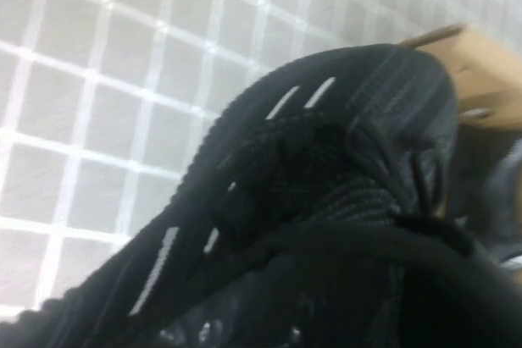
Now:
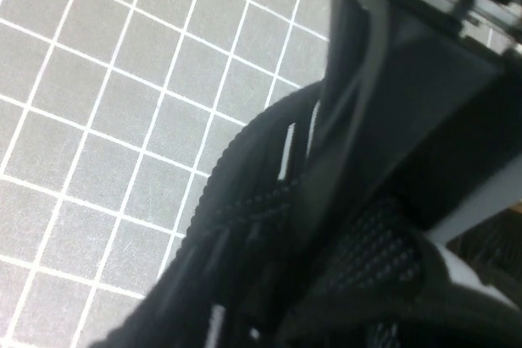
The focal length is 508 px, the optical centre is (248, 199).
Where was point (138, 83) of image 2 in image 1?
[131, 20]
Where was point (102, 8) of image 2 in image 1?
out of view
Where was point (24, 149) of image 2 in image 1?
[29, 103]
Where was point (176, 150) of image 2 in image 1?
[178, 91]
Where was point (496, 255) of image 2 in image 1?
[460, 163]
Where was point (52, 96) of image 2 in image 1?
[46, 41]
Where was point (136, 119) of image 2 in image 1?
[135, 61]
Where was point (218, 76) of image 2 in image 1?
[206, 8]
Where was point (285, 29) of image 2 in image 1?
out of view
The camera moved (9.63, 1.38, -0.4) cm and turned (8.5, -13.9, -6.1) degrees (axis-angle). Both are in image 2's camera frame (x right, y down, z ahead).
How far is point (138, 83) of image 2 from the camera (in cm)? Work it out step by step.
In image 1: (131, 20)
Lens distortion: small
Without the rotation = (131, 20) rotated by (-8.5, 13.9, 6.1) degrees = (273, 100)
Disparity in x = 273 - 138 = 135 px
Pixels from centre = 273 - 248 = 25 px
Depth = (focal length × move right - pixels from centre × move ahead) / disparity = (508 × 9.63 - 25 × (-0.4)) / 135 = (4892.04 - (-10)) / 135 = 4902.04 / 135 = 36.3 cm
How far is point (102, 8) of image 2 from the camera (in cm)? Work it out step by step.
In image 1: out of view, so can't triangulate
Depth by eye ≈ 35.9 cm
